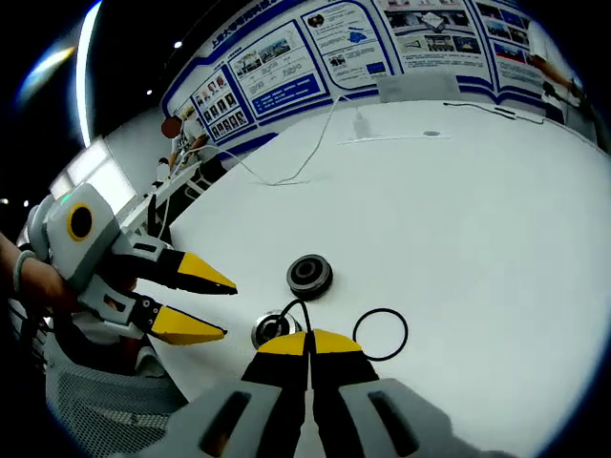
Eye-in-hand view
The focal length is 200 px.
The depth of point (141,165) minus the depth of point (184,263) comes out to 2728 mm.
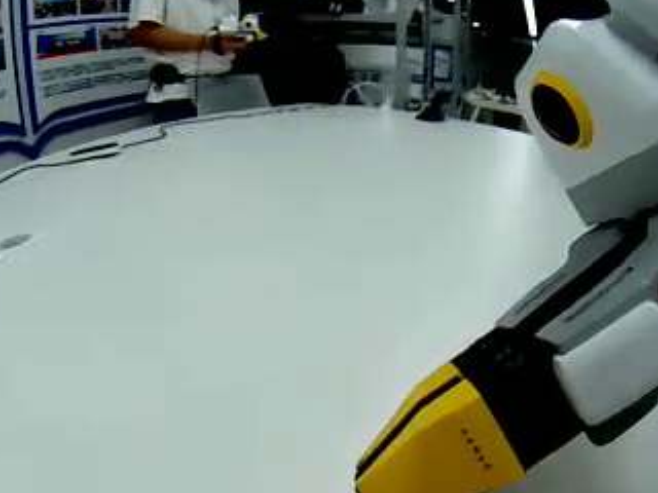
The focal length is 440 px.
The depth of point (455,130) minus the depth of point (235,407) comes out to 974 mm.
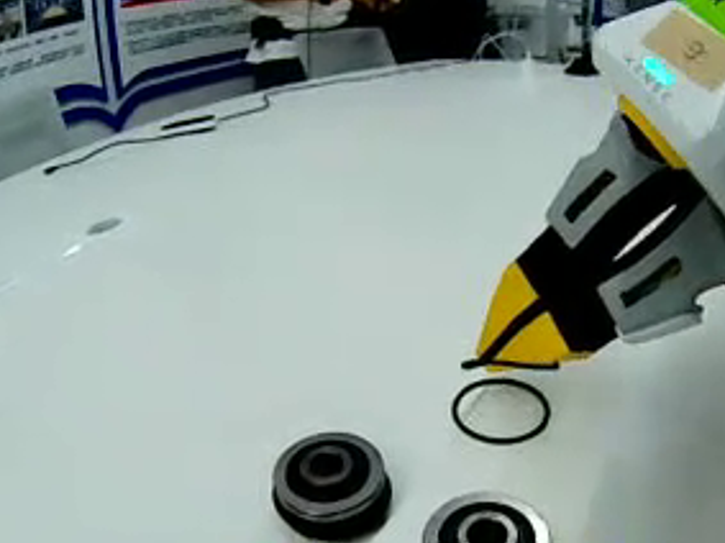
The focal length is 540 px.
The depth of point (67,85) minus the depth of point (662,523) comes out to 1795 mm.
